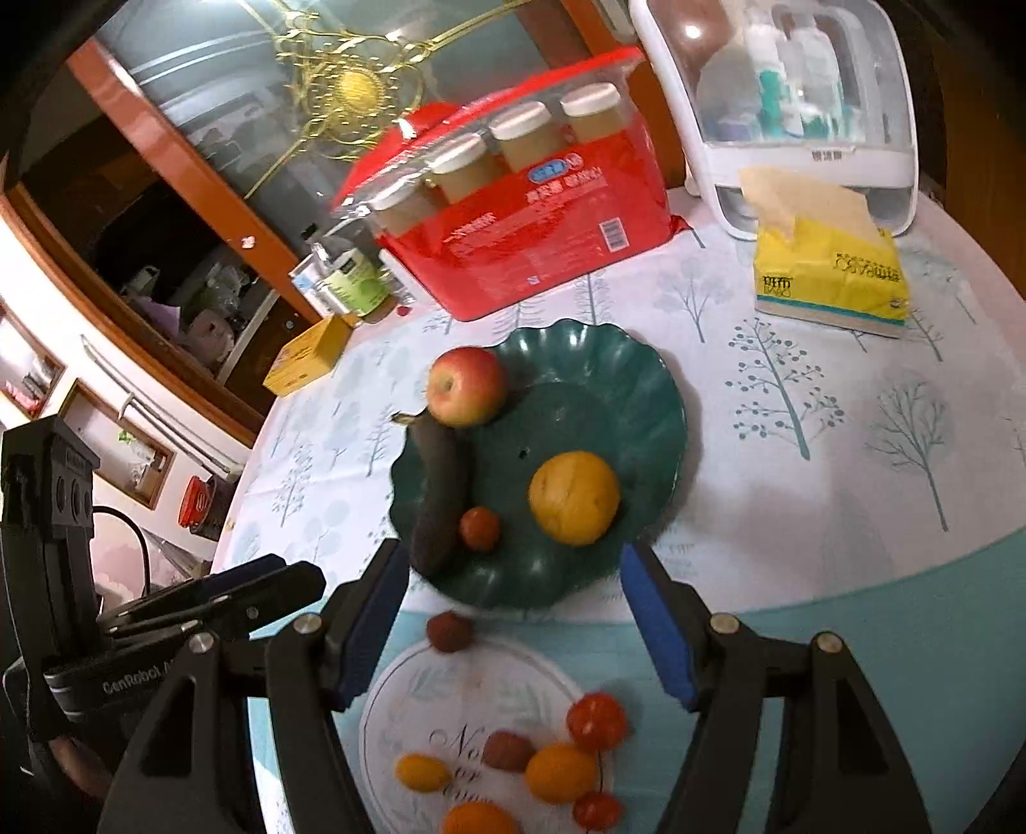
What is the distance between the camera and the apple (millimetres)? 303 millimetres
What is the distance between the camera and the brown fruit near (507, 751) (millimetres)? 171 millimetres
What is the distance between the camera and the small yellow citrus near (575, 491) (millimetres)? 214 millimetres
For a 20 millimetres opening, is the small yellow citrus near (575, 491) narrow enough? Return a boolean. false
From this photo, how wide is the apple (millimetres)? 65 millimetres
